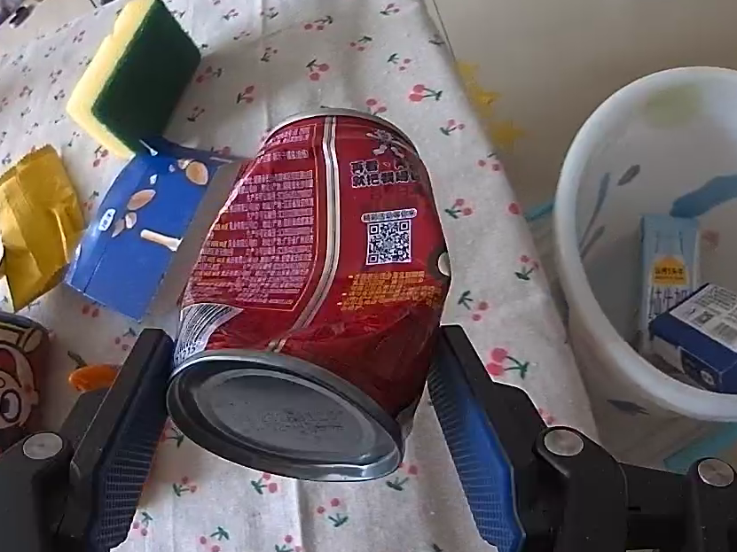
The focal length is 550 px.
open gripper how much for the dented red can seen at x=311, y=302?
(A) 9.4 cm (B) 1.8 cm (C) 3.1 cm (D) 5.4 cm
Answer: D
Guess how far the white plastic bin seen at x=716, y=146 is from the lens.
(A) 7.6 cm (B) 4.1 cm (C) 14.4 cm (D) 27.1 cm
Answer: D
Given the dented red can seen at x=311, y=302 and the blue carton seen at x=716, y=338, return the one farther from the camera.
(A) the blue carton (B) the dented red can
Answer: A
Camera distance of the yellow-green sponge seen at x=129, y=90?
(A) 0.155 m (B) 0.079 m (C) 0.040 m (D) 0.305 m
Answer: D
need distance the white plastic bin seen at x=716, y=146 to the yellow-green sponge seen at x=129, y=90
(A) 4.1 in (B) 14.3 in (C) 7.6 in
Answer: B
